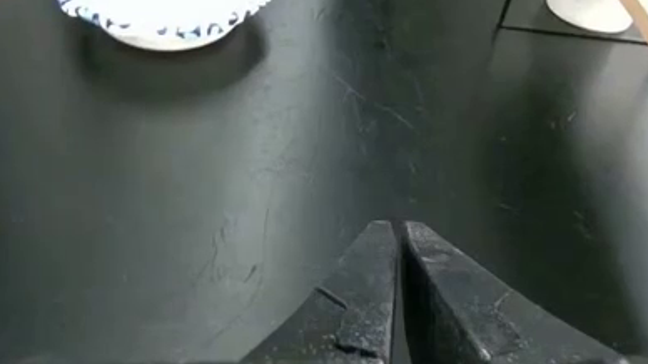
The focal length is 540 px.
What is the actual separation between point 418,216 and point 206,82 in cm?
21.3

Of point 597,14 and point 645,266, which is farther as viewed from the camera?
point 597,14

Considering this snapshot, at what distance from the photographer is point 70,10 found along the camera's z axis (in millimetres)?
444

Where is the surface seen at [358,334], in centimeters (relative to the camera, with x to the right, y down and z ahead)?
(0.4, 1.8, 6.5)

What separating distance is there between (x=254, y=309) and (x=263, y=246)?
0.148ft

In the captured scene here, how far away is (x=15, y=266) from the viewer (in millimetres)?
327

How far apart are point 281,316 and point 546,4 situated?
504 millimetres

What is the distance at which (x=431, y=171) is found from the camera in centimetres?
40.9

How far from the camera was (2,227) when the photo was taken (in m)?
0.345

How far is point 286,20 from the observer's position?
54.2cm

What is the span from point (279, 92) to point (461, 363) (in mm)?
406

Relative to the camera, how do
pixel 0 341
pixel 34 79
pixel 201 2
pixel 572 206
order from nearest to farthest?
pixel 0 341
pixel 572 206
pixel 34 79
pixel 201 2

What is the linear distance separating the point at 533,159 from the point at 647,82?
0.654 feet

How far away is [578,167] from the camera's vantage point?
42.6cm

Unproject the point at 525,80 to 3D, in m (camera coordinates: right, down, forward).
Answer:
(0.192, -0.096, 0.506)

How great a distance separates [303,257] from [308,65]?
208mm

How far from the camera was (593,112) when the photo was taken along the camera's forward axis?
0.481 meters

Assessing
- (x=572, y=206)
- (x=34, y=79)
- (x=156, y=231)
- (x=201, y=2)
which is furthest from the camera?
(x=201, y=2)

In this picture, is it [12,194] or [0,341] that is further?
[12,194]

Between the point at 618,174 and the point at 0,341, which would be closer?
the point at 0,341

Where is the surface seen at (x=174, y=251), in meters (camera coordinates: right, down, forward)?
(-0.091, 0.042, 0.343)

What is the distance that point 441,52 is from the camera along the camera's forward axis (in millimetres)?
525

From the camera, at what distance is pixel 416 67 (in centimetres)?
50.5
